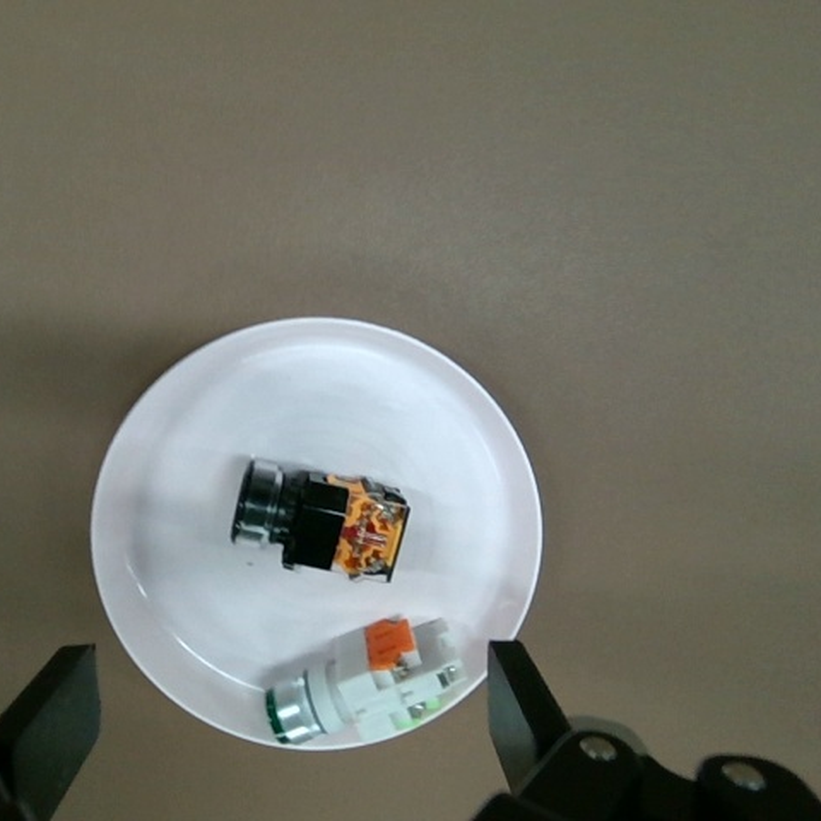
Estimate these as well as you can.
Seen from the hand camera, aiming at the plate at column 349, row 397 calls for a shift up.
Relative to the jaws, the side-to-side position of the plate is 2 cm to the right.
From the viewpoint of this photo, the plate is 28 cm away.
